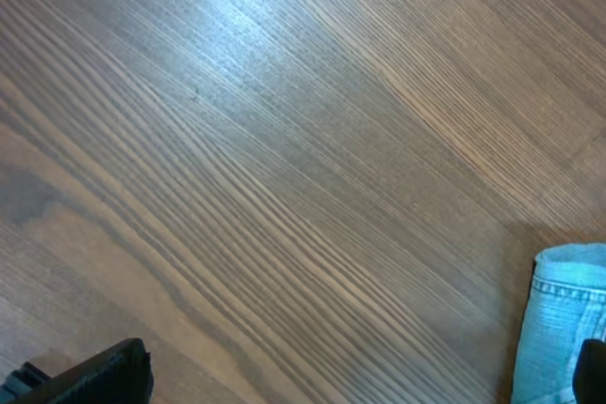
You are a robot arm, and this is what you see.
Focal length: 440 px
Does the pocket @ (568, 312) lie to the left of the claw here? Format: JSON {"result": false}
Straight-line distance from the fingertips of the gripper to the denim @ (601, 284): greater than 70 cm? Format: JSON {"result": false}
